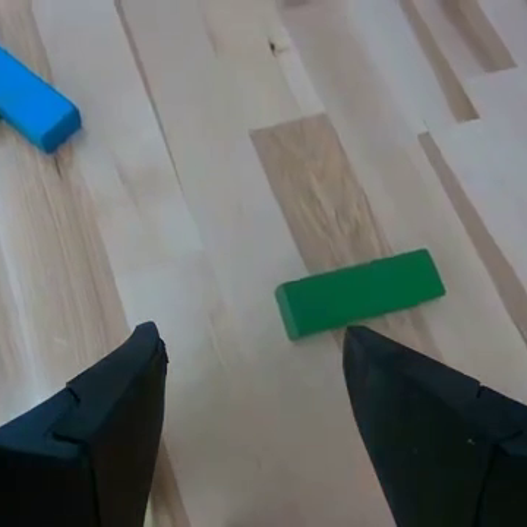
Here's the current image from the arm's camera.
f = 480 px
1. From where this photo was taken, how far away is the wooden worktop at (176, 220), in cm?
22.8 centimeters
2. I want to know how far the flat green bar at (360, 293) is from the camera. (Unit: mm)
212 millimeters
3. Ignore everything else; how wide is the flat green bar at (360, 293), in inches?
1.0 inches
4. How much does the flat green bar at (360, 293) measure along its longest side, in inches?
3.0 inches
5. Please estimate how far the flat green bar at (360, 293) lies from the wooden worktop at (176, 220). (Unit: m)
0.092 meters
